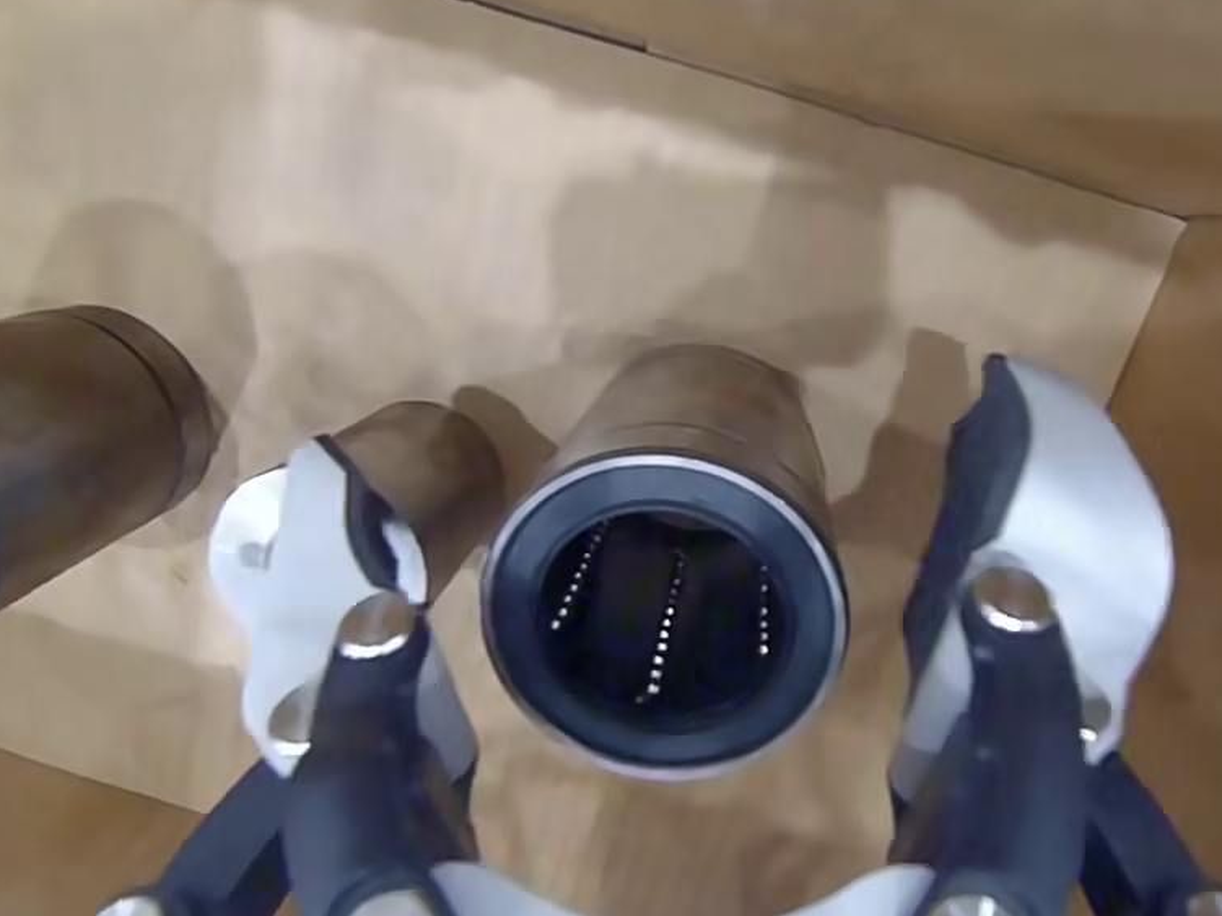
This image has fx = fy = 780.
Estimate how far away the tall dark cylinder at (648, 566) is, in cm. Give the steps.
Physical size ≈ 4.7 cm
Edge pixels: (482, 597), (830, 533)
Size in pixels = √((830 - 482)² + (597 - 533)²) = 354 px
Depth = focal length × physical size / size in pixels = 780 × 4.7 / 354 = 10.4 cm
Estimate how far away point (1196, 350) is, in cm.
13.8
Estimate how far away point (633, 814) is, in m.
0.199
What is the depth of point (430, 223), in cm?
15.9
